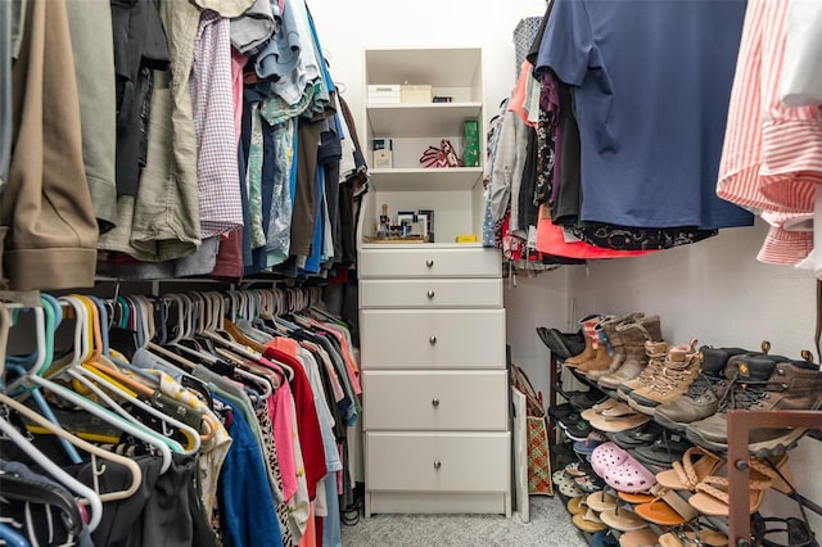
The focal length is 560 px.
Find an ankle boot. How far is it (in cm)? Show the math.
Location: (700, 389)
Edge pixels: (668, 428), (737, 348)
Apparent size = sqrt((737 - 668)^2 + (428 - 348)^2) = 106 px
Physical size: about 25.5 cm
Distance = focal length * physical size / apparent size = 560 * 25.5 / 106 = 134.7 cm
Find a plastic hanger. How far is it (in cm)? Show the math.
Location: (100, 411)
Edge pixels: (32, 371), (170, 457)
Apparent size = sqrt((170 - 32)^2 + (457 - 371)^2) = 163 px
Physical size: about 25.2 cm
Distance = focal length * physical size / apparent size = 560 * 25.2 / 163 = 86.6 cm
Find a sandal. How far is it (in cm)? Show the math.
Location: (719, 486)
Edge pixels: (691, 503), (786, 470)
Apparent size = sqrt((786 - 691)^2 + (503 - 470)^2) = 101 px
Physical size: about 22.8 cm
Distance = focal length * physical size / apparent size = 560 * 22.8 / 101 = 126.4 cm
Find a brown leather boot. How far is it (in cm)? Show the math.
Location: (632, 351)
Edge pixels: (612, 388), (651, 316)
Apparent size = sqrt((651 - 612)^2 + (388 - 316)^2) = 82 px
Physical size: about 25.8 cm
Distance = focal length * physical size / apparent size = 560 * 25.8 / 82 = 176.2 cm
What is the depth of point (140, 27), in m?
0.93
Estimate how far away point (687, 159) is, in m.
1.25
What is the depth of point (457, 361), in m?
2.23
